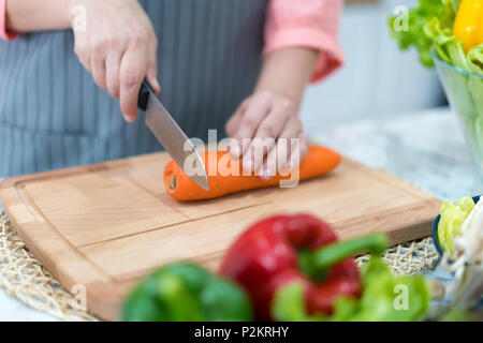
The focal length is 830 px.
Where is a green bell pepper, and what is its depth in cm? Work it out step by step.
Position in the image: (186, 297)
Endpoints: (128, 297), (248, 299)
Size in the image = √((248 − 128)² + (299 − 297)²) = 120 px
True size ≈ 8.7 cm
Distance = focal length × true size / size in the image = 830 × 8.7 / 120 = 60.2 cm
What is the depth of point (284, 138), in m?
1.042
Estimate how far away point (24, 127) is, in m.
1.194
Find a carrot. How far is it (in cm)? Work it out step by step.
Position in the image: (242, 182)
Endpoints: (164, 187), (338, 161)
Size in the image = √((338 − 164)² + (187 − 161)²) = 176 px
True size ≈ 20.9 cm
Distance = focal length × true size / size in the image = 830 × 20.9 / 176 = 98.6 cm
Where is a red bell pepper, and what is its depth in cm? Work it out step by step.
Position in the image: (295, 262)
Endpoints: (222, 262), (383, 249)
Size in the image = √((383 − 222)² + (262 − 249)²) = 162 px
True size ≈ 12.4 cm
Distance = focal length × true size / size in the image = 830 × 12.4 / 162 = 63.5 cm
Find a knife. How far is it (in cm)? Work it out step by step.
Position in the image: (171, 134)
Endpoints: (140, 89), (207, 190)
Size in the image = √((207 − 140)² + (190 − 89)²) = 121 px
True size ≈ 13.9 cm
Distance = focal length × true size / size in the image = 830 × 13.9 / 121 = 95.3 cm
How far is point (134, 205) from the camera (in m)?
0.964
